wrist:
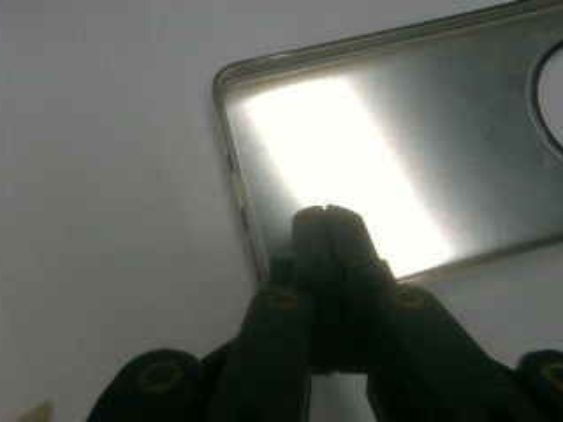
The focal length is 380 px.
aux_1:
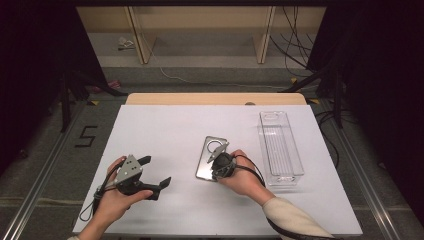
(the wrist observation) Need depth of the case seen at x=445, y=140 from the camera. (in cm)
12.3 cm.
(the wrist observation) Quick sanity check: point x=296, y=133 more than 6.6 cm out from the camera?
Yep.
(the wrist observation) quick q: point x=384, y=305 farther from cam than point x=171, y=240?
Nope.
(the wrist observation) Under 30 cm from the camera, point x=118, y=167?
Yep.
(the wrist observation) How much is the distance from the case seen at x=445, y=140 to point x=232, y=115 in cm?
6.9 cm.
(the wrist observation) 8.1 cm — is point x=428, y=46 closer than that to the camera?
Nope.
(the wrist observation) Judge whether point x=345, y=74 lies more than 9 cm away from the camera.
Yep.
